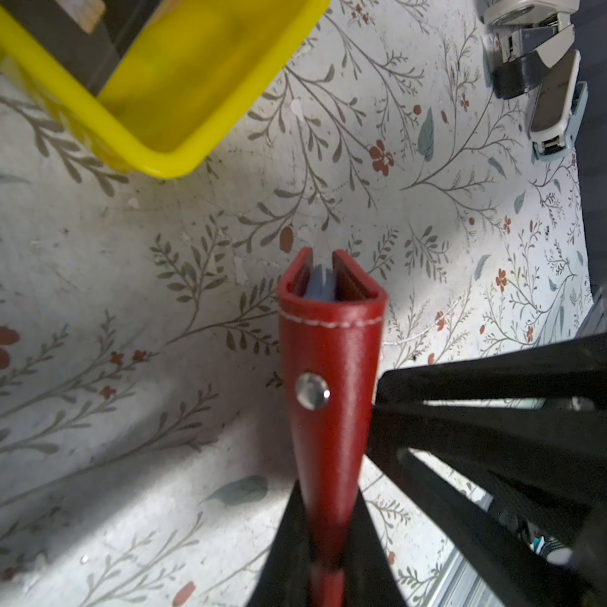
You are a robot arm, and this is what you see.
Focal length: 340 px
| forward gripper travel left to the yellow tray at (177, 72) (millimeters) | 77 |
| the yellow tray lateral displacement from the fingertips (millimeters; positive means right) | -50 |
